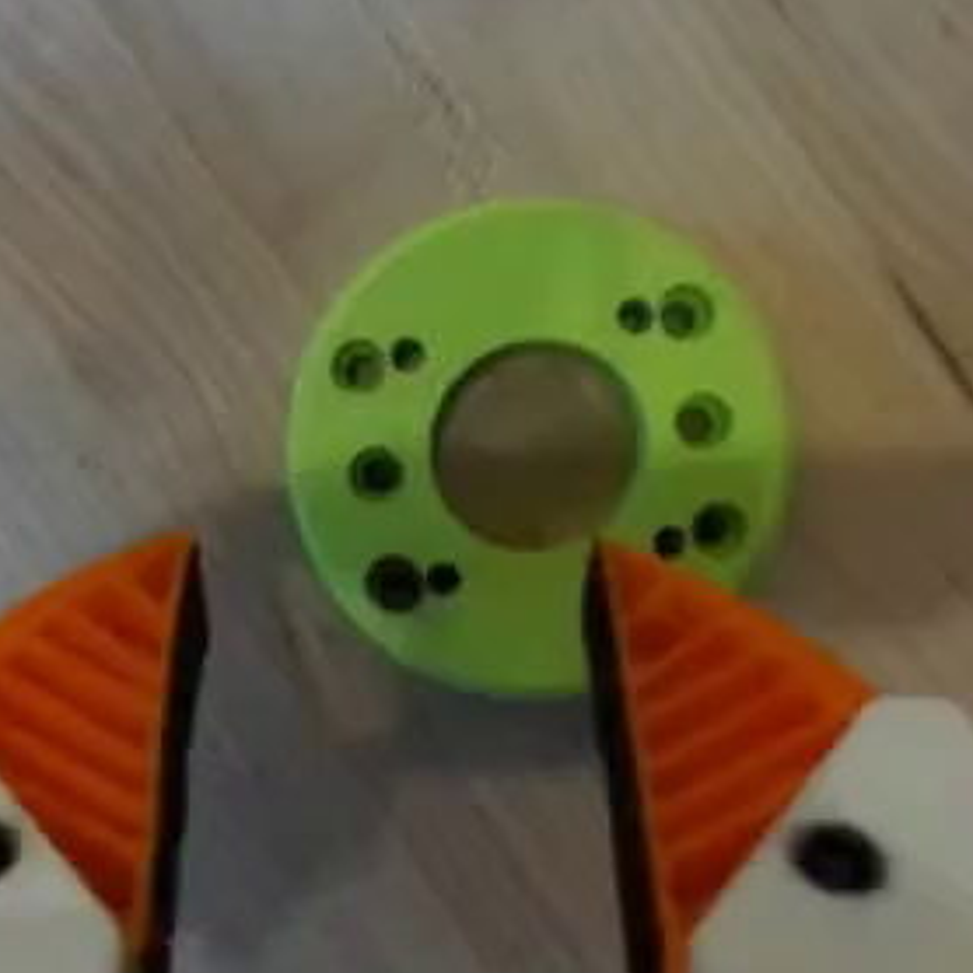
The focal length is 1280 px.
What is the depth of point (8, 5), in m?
0.25
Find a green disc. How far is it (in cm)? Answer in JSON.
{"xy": [533, 288], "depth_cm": 22.3}
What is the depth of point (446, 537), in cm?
22.4
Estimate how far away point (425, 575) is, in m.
0.23
